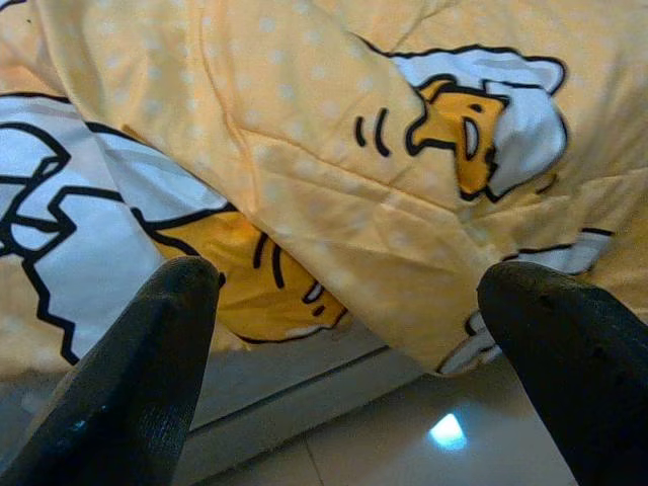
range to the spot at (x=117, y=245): 267 millimeters.
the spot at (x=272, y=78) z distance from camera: 280 millimeters.
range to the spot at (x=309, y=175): 274 millimeters.
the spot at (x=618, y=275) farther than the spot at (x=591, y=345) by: 488 millimeters.
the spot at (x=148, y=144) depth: 275 millimeters.
